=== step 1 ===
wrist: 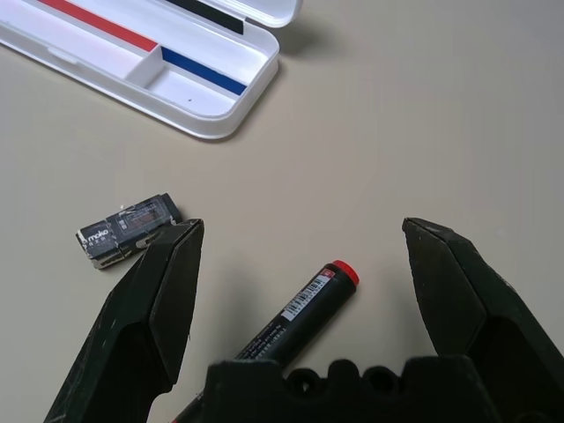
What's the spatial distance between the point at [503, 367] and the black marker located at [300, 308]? 8.6cm
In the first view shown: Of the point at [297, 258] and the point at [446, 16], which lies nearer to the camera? The point at [297, 258]
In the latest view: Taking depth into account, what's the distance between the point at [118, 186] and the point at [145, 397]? 12.1cm
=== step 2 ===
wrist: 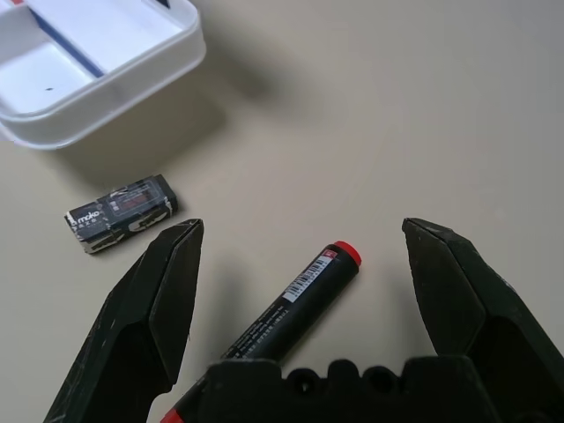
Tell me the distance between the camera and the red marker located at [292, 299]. 14.3cm
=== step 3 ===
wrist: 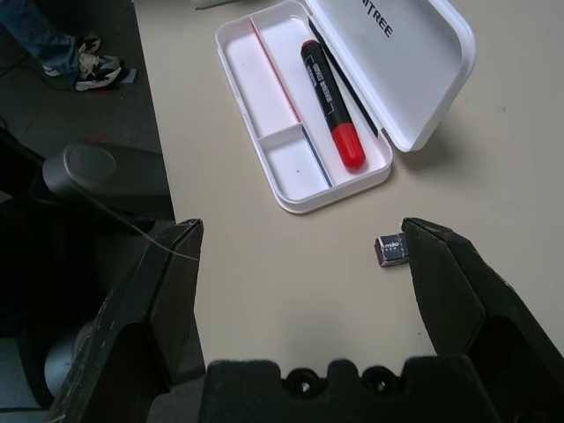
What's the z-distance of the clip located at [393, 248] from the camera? 21.5cm
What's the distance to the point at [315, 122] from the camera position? 26.9cm
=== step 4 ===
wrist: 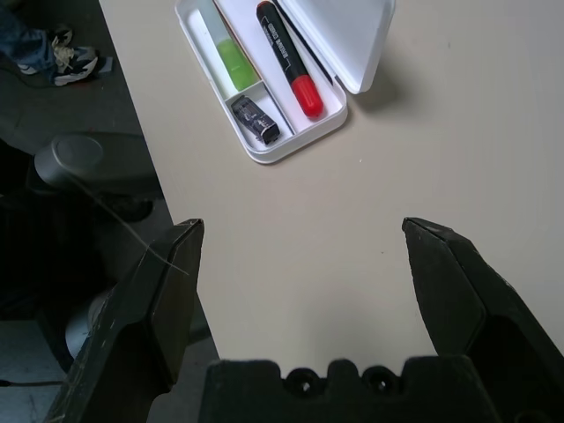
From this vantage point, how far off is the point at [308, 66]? 28.4cm
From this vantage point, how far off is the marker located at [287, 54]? 28.0cm
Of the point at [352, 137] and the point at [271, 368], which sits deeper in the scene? The point at [352, 137]
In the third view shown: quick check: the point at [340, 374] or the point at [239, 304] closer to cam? The point at [340, 374]
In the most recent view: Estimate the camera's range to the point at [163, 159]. 28.5cm
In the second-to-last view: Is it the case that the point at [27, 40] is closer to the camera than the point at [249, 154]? No
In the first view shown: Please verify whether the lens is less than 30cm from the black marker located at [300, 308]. Yes
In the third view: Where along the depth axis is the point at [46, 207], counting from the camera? 38.3cm
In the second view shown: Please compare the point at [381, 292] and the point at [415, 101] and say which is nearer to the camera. The point at [381, 292]
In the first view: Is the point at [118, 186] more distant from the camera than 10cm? Yes
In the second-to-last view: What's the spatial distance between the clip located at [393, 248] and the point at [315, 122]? 11.6cm
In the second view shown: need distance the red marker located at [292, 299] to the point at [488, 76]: 22.2cm
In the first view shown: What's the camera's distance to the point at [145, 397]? 8.0cm
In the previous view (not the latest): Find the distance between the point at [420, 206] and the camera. 23.5cm
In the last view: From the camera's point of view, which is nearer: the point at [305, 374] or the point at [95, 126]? The point at [305, 374]
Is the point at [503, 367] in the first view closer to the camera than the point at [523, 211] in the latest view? Yes
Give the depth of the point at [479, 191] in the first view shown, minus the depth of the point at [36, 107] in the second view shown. 3.8cm
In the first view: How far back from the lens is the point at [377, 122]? 21.8cm
